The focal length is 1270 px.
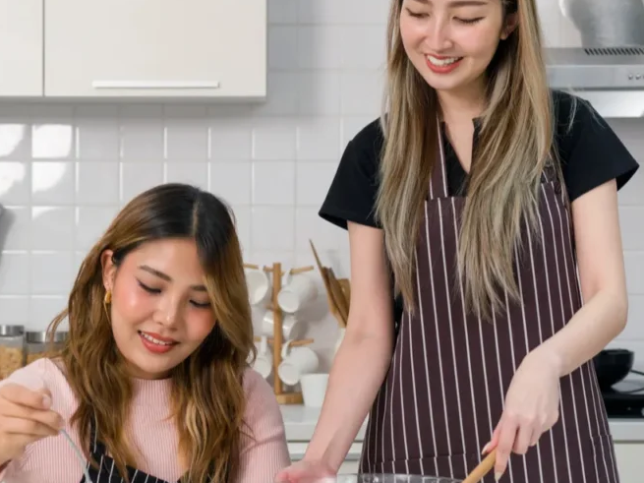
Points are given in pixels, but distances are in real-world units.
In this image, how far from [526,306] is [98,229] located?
177 centimetres

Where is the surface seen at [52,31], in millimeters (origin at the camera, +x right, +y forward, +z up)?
(-626, 2955, 486)

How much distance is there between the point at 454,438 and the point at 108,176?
1743mm

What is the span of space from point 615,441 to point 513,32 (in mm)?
1242

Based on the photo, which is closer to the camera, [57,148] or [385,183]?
[385,183]

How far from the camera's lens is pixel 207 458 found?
1673 mm

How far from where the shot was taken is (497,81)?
1.75m

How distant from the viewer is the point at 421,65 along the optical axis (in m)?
1.67

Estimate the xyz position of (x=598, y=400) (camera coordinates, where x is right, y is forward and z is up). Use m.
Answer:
(0.39, 1.79, -0.23)

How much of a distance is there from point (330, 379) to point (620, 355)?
49.8 inches

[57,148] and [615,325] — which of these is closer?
[615,325]

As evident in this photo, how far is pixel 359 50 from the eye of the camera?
10.8 feet

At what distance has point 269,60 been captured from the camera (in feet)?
10.8

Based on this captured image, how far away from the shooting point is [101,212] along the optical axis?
10.8ft

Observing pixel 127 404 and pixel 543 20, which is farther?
pixel 543 20

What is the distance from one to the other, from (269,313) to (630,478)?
0.98 metres

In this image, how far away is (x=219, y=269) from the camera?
5.51 feet

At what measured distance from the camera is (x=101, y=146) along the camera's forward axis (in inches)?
130

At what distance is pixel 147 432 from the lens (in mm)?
1696

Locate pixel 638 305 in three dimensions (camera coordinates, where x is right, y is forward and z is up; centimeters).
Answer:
(82, 328, -17)

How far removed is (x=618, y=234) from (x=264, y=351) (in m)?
1.56
